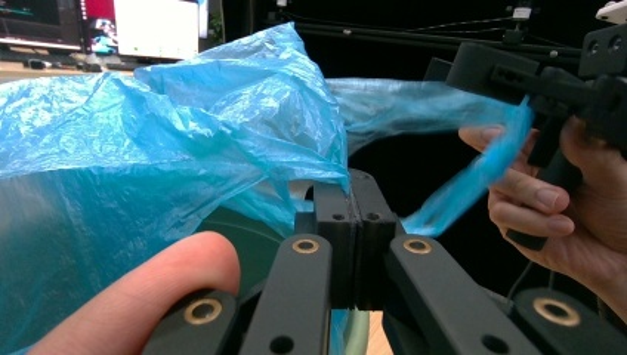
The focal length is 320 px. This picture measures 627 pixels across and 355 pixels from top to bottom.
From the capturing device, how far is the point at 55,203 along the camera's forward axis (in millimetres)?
96

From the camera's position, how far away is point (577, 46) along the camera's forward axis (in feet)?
2.89

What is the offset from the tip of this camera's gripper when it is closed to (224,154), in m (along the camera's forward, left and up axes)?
(0.003, 0.042, 0.015)

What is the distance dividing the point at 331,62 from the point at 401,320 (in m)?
1.37

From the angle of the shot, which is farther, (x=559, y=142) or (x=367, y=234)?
(x=559, y=142)

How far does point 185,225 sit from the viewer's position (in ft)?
0.37

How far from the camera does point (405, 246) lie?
0.245 feet

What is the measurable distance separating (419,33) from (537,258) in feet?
3.35

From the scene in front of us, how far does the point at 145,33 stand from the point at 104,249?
2.16 m

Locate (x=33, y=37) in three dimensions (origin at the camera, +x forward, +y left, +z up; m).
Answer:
(1.543, 1.350, 0.674)

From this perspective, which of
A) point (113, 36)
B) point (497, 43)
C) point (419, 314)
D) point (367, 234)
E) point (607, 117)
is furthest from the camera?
point (113, 36)

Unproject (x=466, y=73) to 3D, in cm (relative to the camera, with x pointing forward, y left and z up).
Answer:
(17.1, -8.3, 5.6)

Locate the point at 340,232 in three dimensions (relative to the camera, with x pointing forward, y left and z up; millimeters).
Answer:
(83, -7, -14)

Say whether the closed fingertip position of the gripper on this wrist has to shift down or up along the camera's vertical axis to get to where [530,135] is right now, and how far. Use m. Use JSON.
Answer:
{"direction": "up", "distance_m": 0.033}

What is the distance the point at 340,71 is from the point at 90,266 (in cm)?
133.7

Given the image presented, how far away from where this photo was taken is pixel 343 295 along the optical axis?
8.4 centimetres

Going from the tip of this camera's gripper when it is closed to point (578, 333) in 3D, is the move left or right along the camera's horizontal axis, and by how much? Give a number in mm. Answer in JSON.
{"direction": "right", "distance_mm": 31}

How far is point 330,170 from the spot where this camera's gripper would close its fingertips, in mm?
11

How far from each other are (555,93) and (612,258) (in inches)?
4.84

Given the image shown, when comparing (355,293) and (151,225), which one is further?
(151,225)

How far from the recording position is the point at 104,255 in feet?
0.34

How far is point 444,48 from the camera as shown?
1023mm

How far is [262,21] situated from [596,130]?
148.9 cm

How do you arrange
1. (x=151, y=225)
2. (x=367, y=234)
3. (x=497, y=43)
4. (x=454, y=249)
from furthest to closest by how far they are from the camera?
(x=454, y=249), (x=497, y=43), (x=151, y=225), (x=367, y=234)

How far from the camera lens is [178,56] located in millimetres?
1995

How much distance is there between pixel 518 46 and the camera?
90.7cm

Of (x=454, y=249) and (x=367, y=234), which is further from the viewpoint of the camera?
(x=454, y=249)
